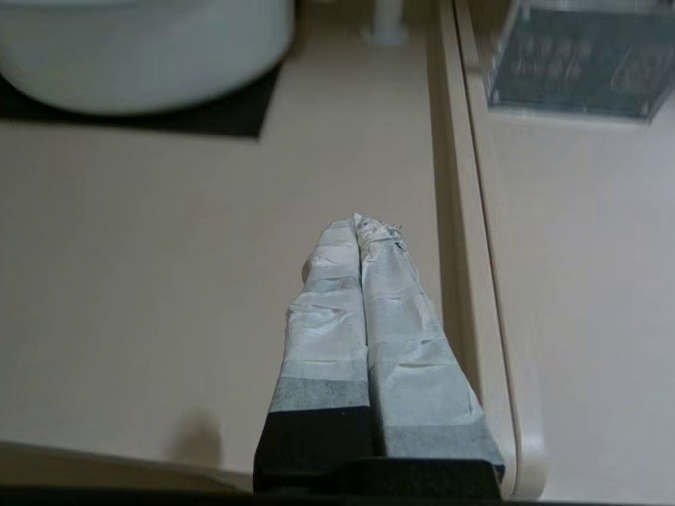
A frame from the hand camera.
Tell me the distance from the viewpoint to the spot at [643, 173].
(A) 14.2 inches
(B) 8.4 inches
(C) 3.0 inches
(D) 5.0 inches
A
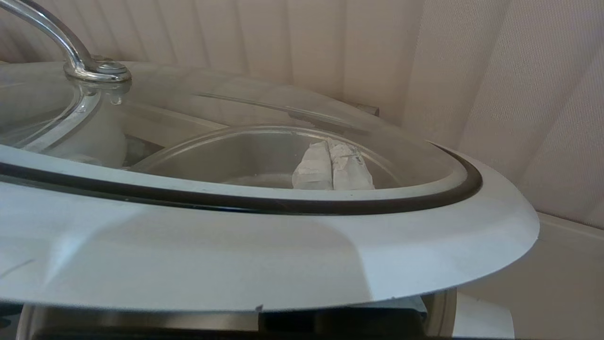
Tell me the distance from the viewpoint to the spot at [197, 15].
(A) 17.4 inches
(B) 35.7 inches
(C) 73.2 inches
A
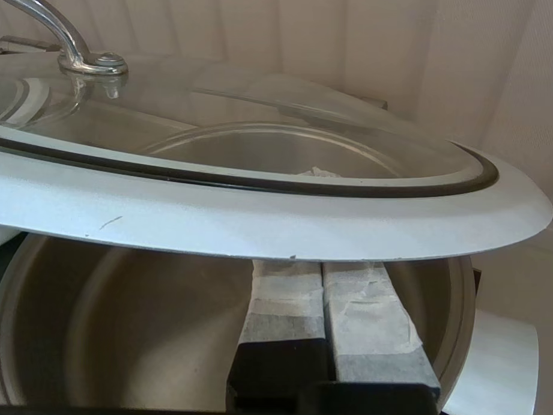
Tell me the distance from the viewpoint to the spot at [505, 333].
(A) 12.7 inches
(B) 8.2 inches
B
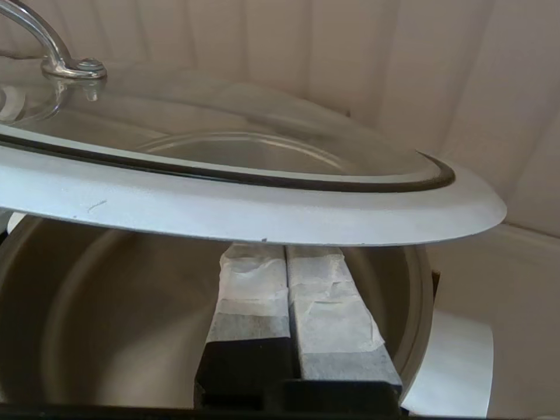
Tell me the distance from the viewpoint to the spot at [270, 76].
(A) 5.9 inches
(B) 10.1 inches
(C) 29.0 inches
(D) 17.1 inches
D
